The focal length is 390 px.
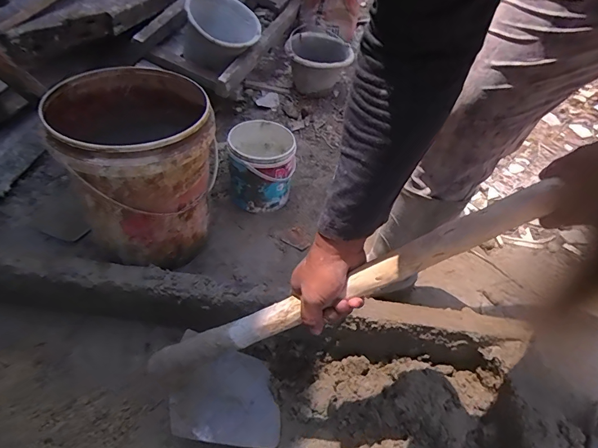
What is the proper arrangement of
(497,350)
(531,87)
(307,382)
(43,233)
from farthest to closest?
1. (43,233)
2. (307,382)
3. (497,350)
4. (531,87)

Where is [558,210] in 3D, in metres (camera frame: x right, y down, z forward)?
(0.267, -0.014, 0.399)

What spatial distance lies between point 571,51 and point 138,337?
868 millimetres

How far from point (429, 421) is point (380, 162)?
53.7 cm

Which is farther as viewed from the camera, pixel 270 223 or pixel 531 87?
pixel 270 223

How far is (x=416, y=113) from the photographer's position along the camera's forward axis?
14.43 inches

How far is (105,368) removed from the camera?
763 millimetres

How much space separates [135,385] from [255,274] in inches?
13.09

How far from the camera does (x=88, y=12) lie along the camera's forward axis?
118.8 cm

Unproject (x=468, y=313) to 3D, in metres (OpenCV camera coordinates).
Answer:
(0.321, 0.170, 0.733)

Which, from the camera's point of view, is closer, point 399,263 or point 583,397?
point 399,263

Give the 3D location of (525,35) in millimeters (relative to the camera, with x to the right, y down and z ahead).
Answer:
(274, -228, 468)

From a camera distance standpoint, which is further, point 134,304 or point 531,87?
point 134,304

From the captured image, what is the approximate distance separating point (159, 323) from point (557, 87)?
0.793m

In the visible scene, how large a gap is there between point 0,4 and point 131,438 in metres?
1.161

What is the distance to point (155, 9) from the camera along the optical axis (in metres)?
1.368

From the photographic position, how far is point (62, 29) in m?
1.074

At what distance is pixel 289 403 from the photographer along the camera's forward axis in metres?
0.743

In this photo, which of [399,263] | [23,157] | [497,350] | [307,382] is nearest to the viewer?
[399,263]

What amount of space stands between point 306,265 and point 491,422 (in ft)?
1.646

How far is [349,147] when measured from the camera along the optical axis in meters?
0.398

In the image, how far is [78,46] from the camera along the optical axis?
113.5 centimetres

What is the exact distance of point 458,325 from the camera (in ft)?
2.335
